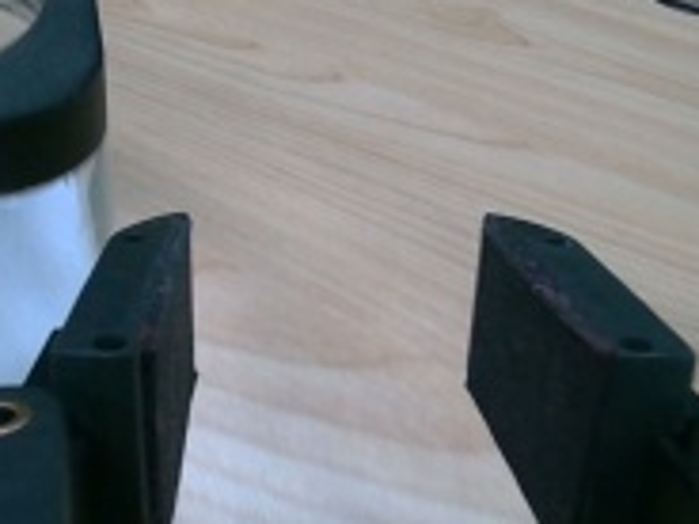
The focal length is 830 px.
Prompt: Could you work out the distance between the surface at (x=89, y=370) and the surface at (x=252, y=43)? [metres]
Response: 0.231 metres

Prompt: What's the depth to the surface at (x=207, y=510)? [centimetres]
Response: 16.1 centimetres

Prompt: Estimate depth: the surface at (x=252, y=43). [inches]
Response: 11.3 inches

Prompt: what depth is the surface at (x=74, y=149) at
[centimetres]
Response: 12.2 centimetres

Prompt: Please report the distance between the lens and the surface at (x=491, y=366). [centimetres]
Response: 10.8 centimetres

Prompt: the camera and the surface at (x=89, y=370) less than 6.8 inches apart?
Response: Yes

